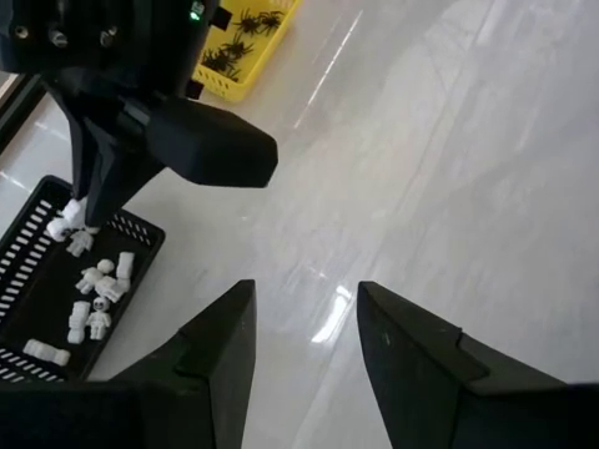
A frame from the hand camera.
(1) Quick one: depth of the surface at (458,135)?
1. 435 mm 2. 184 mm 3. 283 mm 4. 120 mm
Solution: 1
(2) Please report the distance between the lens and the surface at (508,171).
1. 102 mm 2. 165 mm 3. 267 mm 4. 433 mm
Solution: 4
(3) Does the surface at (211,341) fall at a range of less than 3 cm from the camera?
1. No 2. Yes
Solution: 1
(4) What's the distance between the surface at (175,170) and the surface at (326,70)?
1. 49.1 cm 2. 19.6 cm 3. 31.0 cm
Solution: 3
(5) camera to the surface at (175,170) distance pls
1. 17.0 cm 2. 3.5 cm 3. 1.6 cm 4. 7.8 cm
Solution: 1
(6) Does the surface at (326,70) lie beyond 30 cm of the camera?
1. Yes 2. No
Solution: 1
